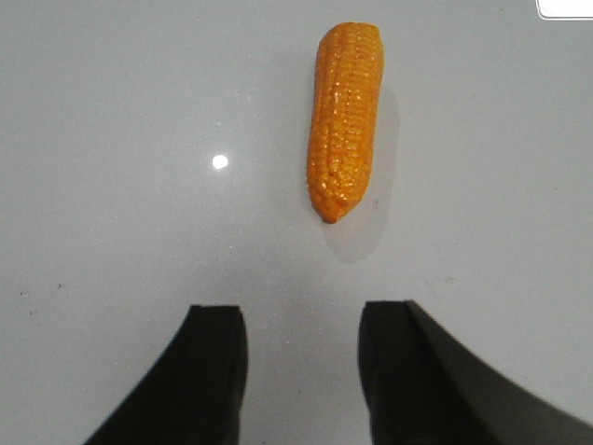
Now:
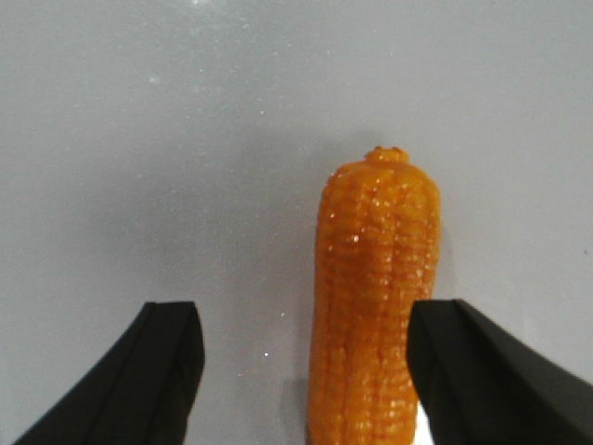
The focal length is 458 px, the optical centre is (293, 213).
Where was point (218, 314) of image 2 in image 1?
[252, 134]
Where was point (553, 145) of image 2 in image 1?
[454, 48]
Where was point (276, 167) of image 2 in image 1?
[292, 60]
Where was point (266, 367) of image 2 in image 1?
[280, 161]
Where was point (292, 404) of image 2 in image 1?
[297, 182]
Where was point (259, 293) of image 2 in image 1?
[278, 122]
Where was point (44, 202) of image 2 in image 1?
[150, 78]
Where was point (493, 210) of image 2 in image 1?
[422, 79]
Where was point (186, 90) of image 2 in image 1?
[242, 26]
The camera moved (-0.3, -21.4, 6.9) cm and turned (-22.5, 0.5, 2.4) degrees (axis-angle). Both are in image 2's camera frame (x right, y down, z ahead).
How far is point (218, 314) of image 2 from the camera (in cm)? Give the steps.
Same point in image 1: (252, 134)
Lens distortion: small
Without the rotation = (252, 134) rotated by (22.5, -0.5, -2.4) degrees = (233, -74)
Shift in y = -74 - 314 = -388 px
Pixels from centre = -74 - 213 = -287 px
Depth = (focal length * move down - pixels from centre * move ahead) / shift = (458 * (-21.4) - (-287) * 6.9) / (-388) = (-9801.2 - (-1980.3)) / (-388) = -7820.9 / (-388) = 20.2 cm
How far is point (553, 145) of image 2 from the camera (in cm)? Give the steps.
Same point in image 1: (454, 48)
Lens distortion: small
Without the rotation = (454, 48) rotated by (22.5, -0.5, -2.4) degrees = (480, -212)
Shift in y = -212 - 145 = -357 px
Pixels from centre = -212 - 213 = -425 px
Depth = (focal length * move down - pixels from centre * move ahead) / shift = (458 * (-21.4) - (-425) * 6.9) / (-357) = (-9801.2 - (-2932.5)) / (-357) = -6868.7 / (-357) = 19.2 cm
